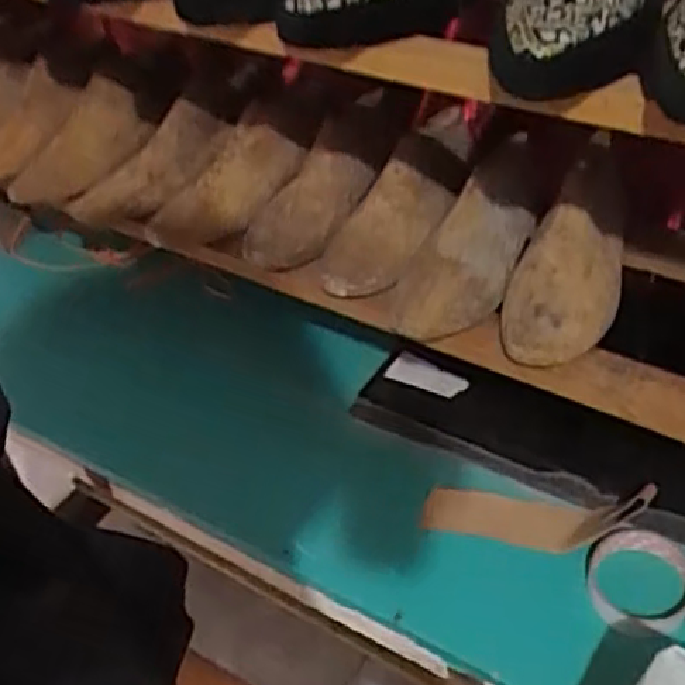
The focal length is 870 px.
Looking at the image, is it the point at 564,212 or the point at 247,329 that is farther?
the point at 247,329

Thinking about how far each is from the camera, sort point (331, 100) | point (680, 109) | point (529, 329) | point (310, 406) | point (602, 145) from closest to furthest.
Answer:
point (680, 109), point (529, 329), point (602, 145), point (331, 100), point (310, 406)

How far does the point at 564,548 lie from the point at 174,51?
24.55 inches

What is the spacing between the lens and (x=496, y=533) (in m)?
0.77

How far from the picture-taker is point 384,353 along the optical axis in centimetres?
94.0

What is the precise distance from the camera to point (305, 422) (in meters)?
0.94

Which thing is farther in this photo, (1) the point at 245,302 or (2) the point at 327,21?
(1) the point at 245,302

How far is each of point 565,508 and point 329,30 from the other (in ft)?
1.58

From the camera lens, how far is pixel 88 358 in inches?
42.78

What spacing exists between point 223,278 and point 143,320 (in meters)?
0.12

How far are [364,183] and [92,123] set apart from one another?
29.7 cm

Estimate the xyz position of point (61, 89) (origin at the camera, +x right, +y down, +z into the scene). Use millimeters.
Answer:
(-285, -257, 890)

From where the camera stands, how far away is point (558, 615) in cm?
71.0

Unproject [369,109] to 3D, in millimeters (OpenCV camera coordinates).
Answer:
(25, -216, 799)

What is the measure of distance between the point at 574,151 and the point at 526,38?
33.7cm

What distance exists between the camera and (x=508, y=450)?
0.82 meters

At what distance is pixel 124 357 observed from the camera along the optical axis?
107.2cm

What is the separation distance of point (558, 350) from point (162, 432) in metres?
0.56

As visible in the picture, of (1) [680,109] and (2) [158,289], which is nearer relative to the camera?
(1) [680,109]

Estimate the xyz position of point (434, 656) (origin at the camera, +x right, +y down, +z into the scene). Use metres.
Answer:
(0.074, 0.248, 0.709)

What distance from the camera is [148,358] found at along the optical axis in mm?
1064

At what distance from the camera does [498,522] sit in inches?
30.57

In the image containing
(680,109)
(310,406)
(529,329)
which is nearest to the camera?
(680,109)
